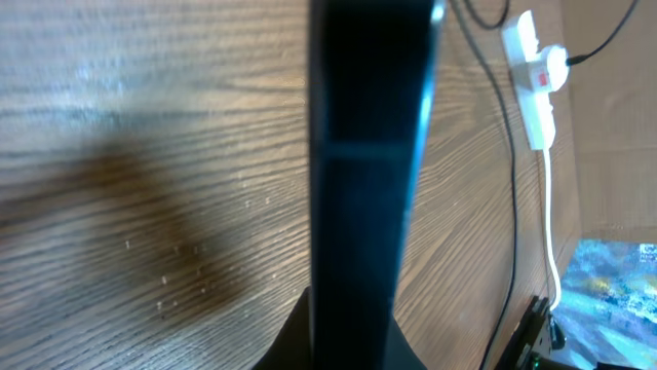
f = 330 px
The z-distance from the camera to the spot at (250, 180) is 7.2 in.
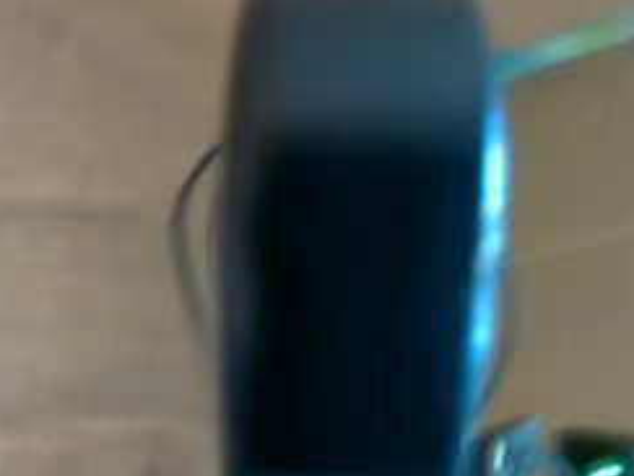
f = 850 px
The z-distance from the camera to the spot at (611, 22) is 37.9 in.
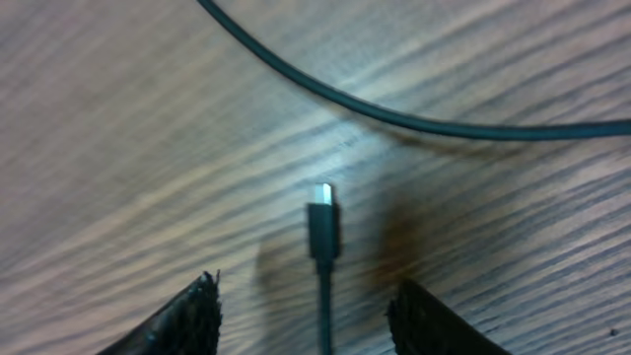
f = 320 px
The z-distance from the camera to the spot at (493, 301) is 4.6 in.
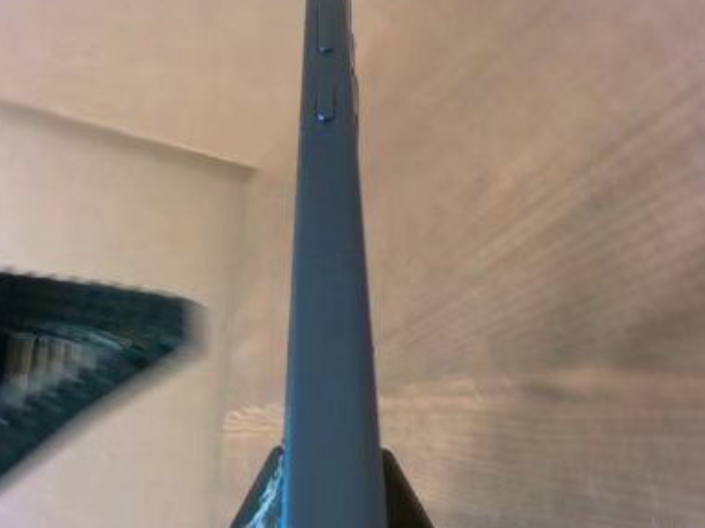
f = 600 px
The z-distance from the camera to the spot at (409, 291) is 17.1 in.
